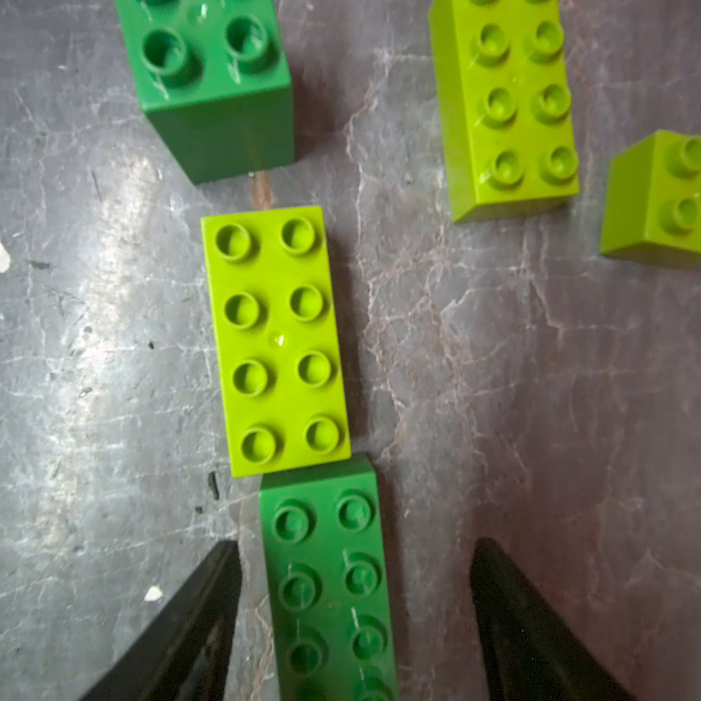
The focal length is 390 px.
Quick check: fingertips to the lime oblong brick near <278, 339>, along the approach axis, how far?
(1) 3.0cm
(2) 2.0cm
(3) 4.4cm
1
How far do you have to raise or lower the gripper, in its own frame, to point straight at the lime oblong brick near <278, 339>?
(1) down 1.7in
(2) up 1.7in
2
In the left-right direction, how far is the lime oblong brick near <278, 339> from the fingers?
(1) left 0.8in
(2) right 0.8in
1
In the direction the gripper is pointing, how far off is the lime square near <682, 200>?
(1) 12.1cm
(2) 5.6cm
2
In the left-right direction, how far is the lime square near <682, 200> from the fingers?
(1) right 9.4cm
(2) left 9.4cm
1
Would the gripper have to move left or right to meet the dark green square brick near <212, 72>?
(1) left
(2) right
1
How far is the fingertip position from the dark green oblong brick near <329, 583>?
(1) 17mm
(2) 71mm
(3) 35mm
1
